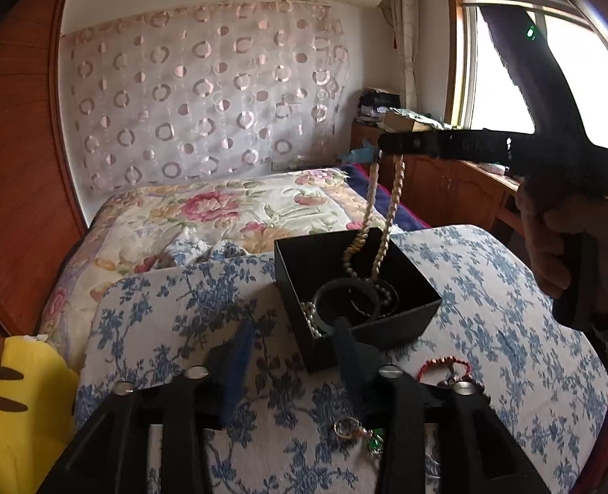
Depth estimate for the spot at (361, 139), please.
It's roughly 207.8 centimeters from the lens.

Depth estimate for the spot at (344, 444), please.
It's roughly 14.7 centimeters from the lens.

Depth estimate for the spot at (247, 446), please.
It's roughly 14.2 centimeters from the lens.

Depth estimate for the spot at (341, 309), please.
It's roughly 25.4 centimeters from the lens.

